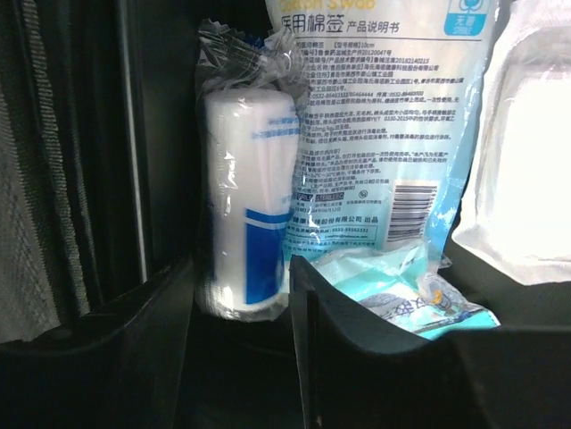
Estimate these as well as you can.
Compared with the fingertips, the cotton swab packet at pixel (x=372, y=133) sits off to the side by 5cm right.
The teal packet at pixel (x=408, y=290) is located 7cm from the end effector's fingertips.
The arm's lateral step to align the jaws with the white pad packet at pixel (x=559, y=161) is 11cm right.
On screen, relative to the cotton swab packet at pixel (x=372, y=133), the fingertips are lower.
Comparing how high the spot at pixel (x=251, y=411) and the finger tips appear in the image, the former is lower.
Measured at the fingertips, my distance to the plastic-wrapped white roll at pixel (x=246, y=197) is 3cm.
